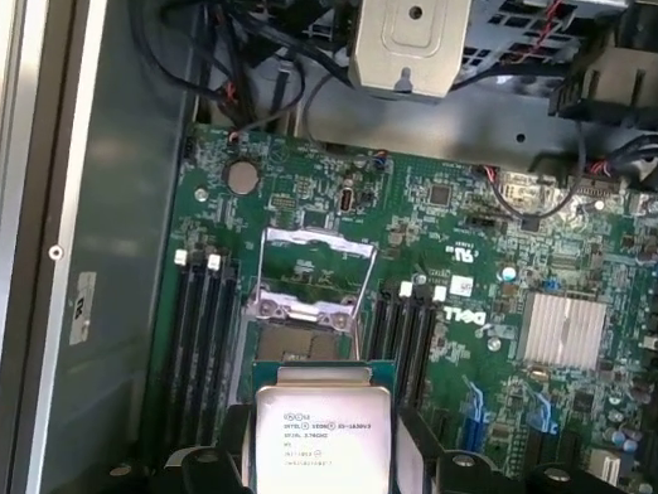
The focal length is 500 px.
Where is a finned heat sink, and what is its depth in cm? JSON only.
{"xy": [565, 329], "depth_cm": 29.5}
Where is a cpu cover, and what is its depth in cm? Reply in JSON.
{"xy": [306, 269], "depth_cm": 31.0}
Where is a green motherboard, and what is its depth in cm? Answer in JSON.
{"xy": [483, 390], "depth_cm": 30.8}
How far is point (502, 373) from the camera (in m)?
0.307
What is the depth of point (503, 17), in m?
0.245
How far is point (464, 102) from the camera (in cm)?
31.4
